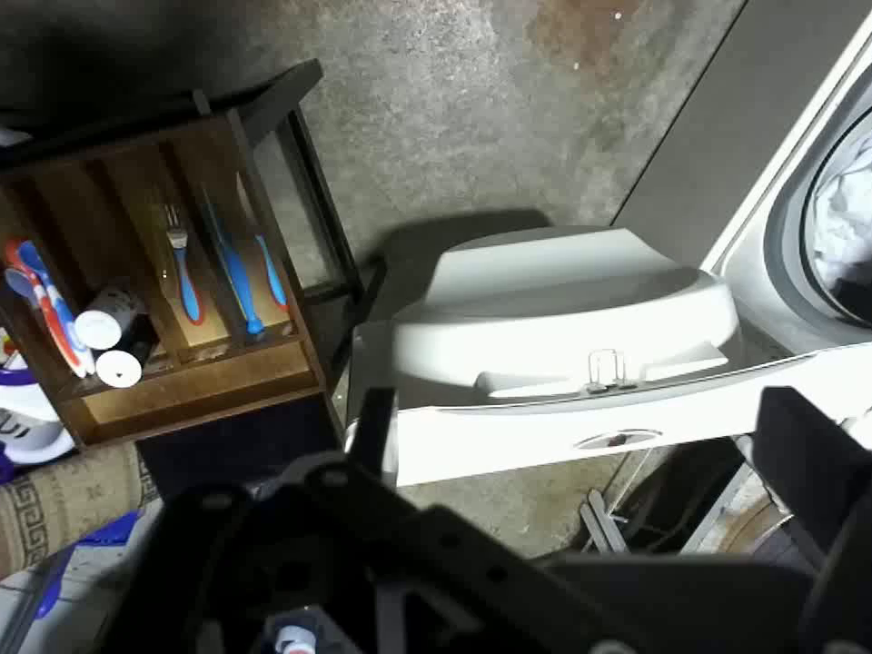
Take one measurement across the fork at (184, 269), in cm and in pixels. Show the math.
True span ≈ 12.8 cm
Edges: (170, 203), (197, 324)
Span in the image = sqrt((197 - 170)^2 + (324 - 203)^2) = 124 px
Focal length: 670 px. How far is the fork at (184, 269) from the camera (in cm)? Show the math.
Distance = focal length * true span / span in the image = 670 * 12.8 / 124 = 69.2 cm
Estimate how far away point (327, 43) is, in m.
1.265
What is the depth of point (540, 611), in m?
0.077
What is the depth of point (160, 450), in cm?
80.2
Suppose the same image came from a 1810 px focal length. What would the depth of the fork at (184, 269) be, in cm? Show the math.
Distance = focal length * true span / span in the image = 1810 * 12.8 / 124 = 186.8 cm
